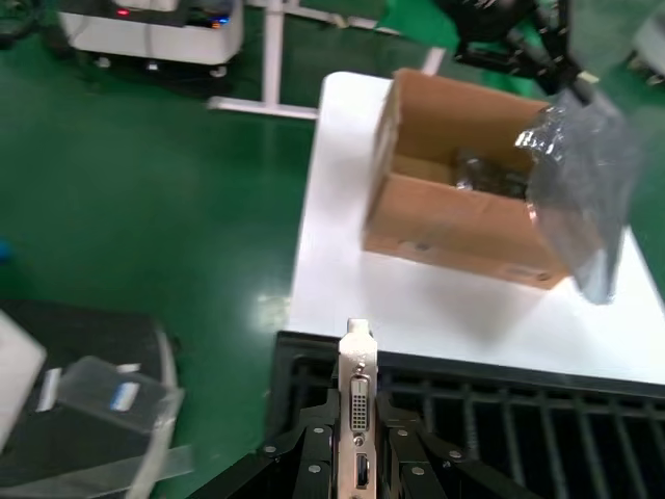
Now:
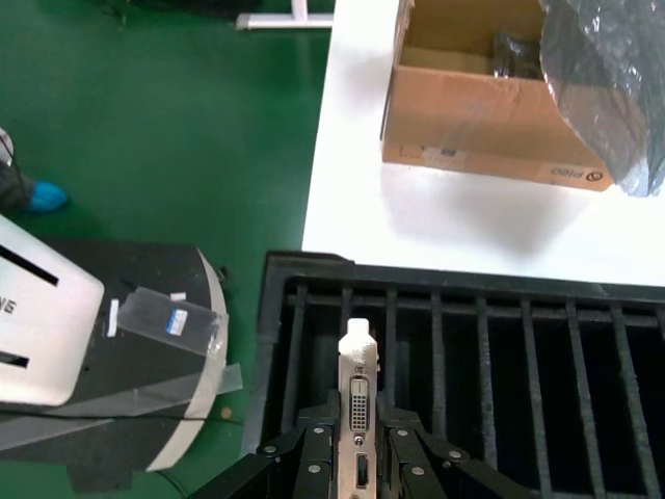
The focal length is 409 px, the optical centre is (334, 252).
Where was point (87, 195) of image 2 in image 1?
[30, 252]
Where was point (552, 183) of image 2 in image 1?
[508, 280]
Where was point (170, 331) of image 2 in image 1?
[116, 406]
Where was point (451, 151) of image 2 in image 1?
[425, 246]
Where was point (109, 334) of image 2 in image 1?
[44, 407]
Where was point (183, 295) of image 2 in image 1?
[133, 367]
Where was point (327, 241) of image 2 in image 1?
[311, 322]
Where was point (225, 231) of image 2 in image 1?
[179, 300]
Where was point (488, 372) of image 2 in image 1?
[476, 456]
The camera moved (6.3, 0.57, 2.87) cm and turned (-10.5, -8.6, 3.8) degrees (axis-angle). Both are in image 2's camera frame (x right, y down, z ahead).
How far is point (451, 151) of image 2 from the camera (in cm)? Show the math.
Same point in image 1: (425, 246)
Lens distortion: small
With the camera's turn undone = (425, 246) rotated by (10.5, 8.6, -3.8) degrees = (492, 159)
Shift in x = 492 - 451 = 41 px
Pixels from centre = 492 - 334 = 158 px
Depth = (focal length * move right - pixels from centre * move ahead) / shift = (409 * 6.3 - 158 * 2.87) / 41 = (2576.7 - 453.46) / 41 = 2123.24 / 41 = 51.8 cm
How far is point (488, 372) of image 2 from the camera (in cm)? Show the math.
Same point in image 1: (476, 456)
Lens distortion: small
With the camera's turn undone = (476, 456) rotated by (10.5, 8.6, -3.8) degrees = (547, 368)
Shift in x = 547 - 488 = 59 px
Pixels from centre = 547 - 334 = 213 px
Depth = (focal length * move right - pixels from centre * move ahead) / shift = (409 * 6.3 - 213 * 2.87) / 59 = (2576.7 - 611.31) / 59 = 1965.39 / 59 = 33.3 cm
